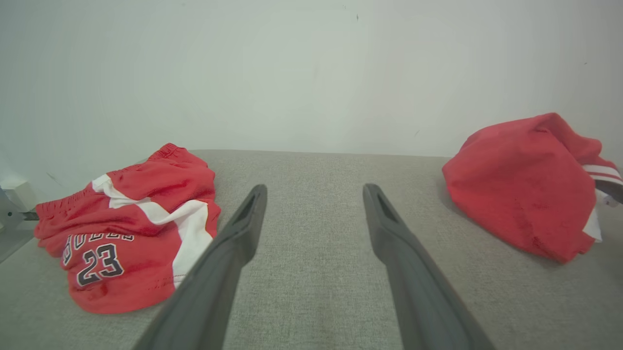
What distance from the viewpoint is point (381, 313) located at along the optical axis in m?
0.189

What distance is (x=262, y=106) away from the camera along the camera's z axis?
1.902ft

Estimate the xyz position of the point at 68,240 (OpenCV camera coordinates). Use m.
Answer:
(-0.216, 0.049, 0.197)

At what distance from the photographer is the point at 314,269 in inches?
8.68

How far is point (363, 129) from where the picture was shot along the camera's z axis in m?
0.608

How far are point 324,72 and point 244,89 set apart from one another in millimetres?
198

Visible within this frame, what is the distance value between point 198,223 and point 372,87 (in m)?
0.502

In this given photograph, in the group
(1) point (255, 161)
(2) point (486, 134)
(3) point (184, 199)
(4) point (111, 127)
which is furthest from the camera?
(4) point (111, 127)

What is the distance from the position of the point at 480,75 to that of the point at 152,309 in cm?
74.3

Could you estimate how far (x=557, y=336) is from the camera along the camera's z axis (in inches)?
6.80

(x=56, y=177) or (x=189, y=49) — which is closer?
(x=189, y=49)

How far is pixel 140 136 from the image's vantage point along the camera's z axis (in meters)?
0.610

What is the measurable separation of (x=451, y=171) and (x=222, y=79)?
1.710 feet

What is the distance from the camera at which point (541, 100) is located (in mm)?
567

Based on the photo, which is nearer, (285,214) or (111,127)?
(285,214)

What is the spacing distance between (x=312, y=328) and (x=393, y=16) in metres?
0.598

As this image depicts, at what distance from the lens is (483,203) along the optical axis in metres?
0.266

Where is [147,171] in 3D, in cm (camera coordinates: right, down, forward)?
(-19.9, -1.7, 27.8)

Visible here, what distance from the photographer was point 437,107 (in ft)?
1.903

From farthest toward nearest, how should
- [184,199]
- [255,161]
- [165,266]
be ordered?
[255,161], [184,199], [165,266]

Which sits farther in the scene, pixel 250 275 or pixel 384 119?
pixel 384 119

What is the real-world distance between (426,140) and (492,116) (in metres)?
0.175

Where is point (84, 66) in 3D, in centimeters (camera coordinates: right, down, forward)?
(-53.7, -28.4, 52.1)
